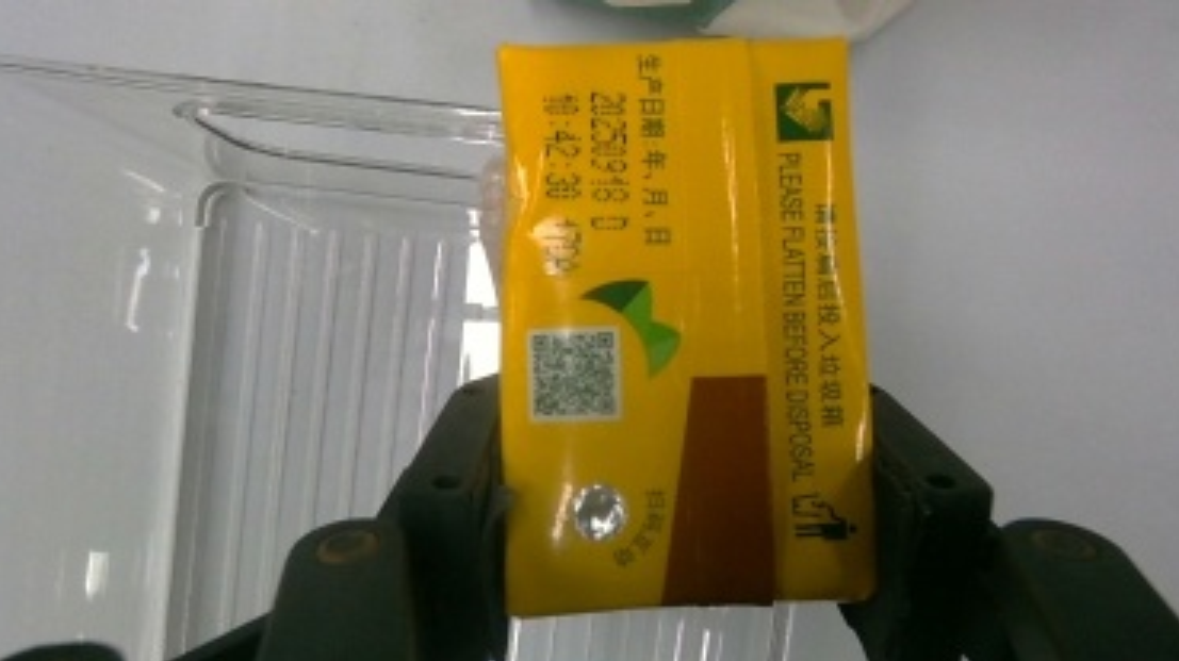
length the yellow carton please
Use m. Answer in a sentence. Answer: The object referred to as the yellow carton is roughly 0.066 m long.
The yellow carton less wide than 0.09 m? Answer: yes
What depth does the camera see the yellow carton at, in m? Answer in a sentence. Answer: The z-distance from the camera to the yellow carton is 0.081 m.
